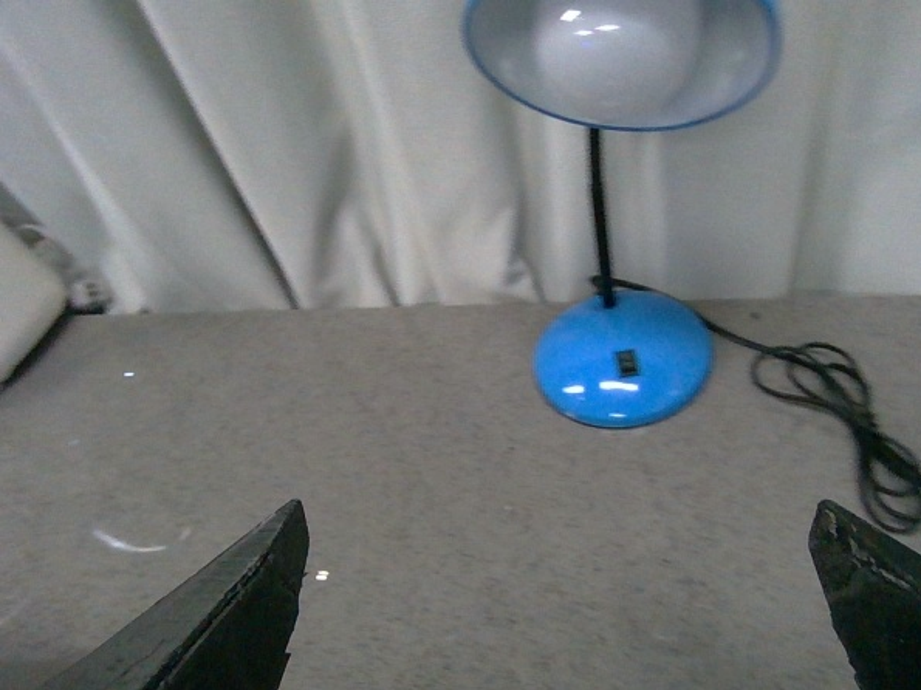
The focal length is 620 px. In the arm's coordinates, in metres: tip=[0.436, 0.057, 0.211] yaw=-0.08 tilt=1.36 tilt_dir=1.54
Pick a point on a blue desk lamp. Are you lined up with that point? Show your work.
Blue desk lamp: pixel (624, 359)
Going straight down, the gripper lands: below the picture
Gap right in the picture ≈ 0.030 m
Gap up in the picture ≈ 0.280 m
Picture right, in the arm's axes = (cos(yaw), sin(yaw)) = (cos(-0.08), sin(-0.08)) = (0.997, -0.080)
Picture up, in the arm's axes = (-sin(yaw), cos(yaw)) = (0.080, 0.997)
Move = gap right × picture right + gap up × picture up = 0.030 × (0.997, -0.080) + 0.280 × (0.080, 0.997) = (0.052, 0.277) m
New position = tip + move = (0.436, 0.057) + (0.052, 0.277) = (0.488, 0.334) m
Length of the move = √(0.052² + 0.277²) = 0.282 m
Lined up (within 0.02 m)? 0.282 ≥ 0.02, so no
